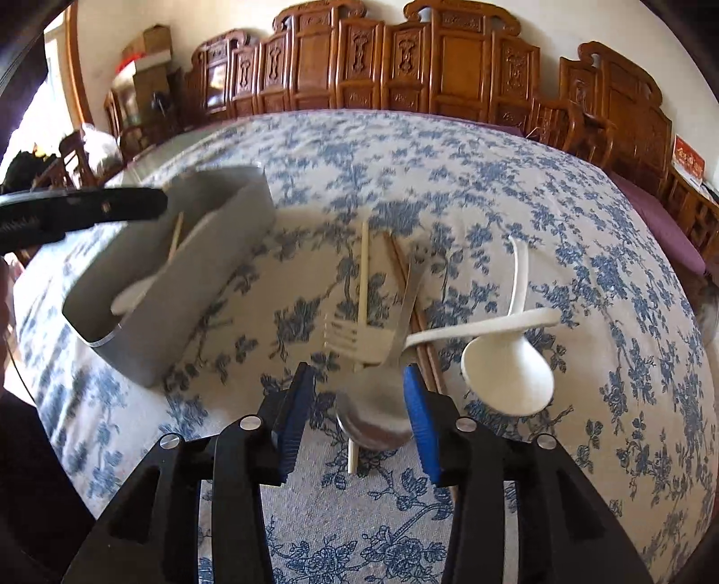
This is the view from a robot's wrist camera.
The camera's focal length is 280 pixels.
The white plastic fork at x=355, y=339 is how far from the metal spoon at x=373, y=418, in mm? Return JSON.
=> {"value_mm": 54}
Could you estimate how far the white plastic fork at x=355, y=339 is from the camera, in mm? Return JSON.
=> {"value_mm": 164}
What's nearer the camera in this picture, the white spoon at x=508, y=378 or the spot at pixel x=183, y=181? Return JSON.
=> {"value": "white spoon at x=508, y=378"}
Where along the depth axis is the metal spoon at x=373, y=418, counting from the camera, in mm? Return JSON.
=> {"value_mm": 121}
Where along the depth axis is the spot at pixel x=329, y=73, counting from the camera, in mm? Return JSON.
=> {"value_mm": 989}
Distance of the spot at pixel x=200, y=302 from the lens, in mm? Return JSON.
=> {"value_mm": 174}
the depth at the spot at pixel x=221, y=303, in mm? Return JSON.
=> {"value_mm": 188}
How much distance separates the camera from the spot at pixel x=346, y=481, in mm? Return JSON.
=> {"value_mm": 113}
